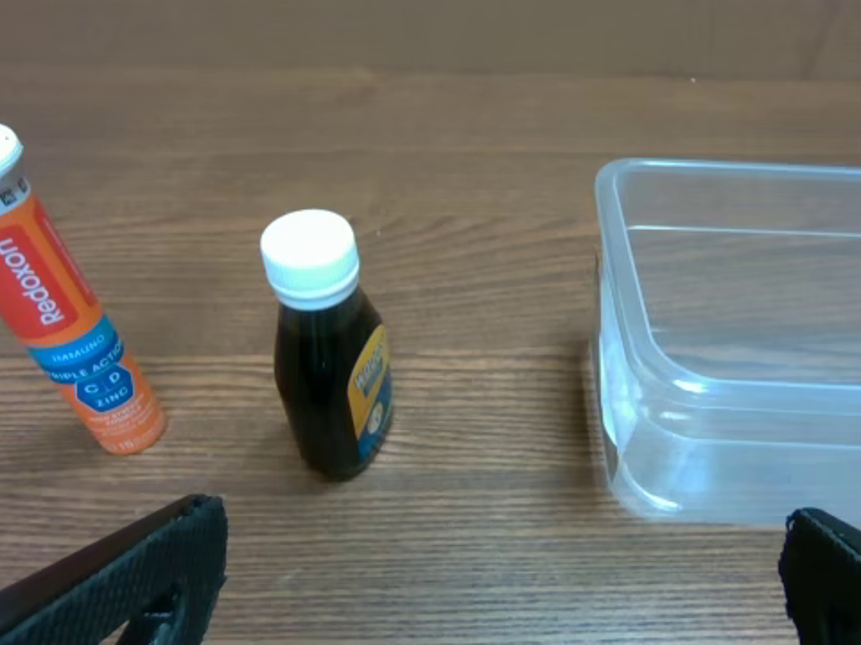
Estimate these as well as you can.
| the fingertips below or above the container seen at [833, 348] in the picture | below |
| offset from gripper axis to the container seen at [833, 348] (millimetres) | right 182; down 79 |
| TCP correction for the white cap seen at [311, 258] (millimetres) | left 58; up 11 |
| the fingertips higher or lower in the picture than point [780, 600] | higher |
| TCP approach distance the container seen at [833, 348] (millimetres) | 208 |
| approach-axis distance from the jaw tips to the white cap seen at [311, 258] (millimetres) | 99 |
